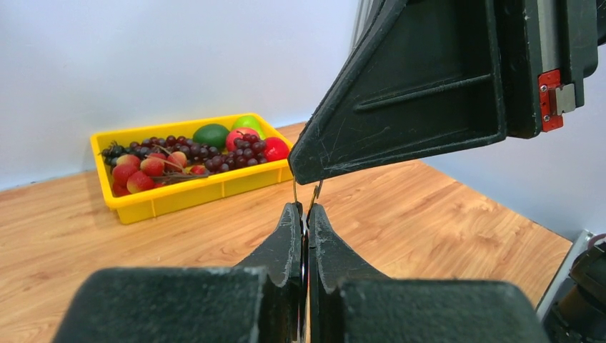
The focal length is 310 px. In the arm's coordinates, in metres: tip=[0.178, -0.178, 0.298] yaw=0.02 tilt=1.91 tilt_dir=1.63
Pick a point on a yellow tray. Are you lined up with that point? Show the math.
Yellow tray: at (143, 205)
Where the gripper would land if it went straight down: (305, 210)
Gap right in the picture ≈ -0.241 m
Gap up in the picture ≈ 0.287 m
Picture right, in the arm's axes = (cos(yaw), sin(yaw)) = (cos(0.02), sin(0.02)) = (1.000, 0.020)
Picture up, in the arm's axes = (-sin(yaw), cos(yaw)) = (-0.020, 1.000)
Move = gap right × picture right + gap up × picture up = -0.241 × (1.000, 0.020) + 0.287 × (-0.020, 1.000) = (-0.247, 0.282) m
New position = tip + move = (0.178, -0.178) + (-0.247, 0.282) = (-0.069, 0.104) m
Length of the move = √((-0.247)² + 0.282²) = 0.375 m
Lined up (within 0.02 m)? 0.375 ≥ 0.02, so no
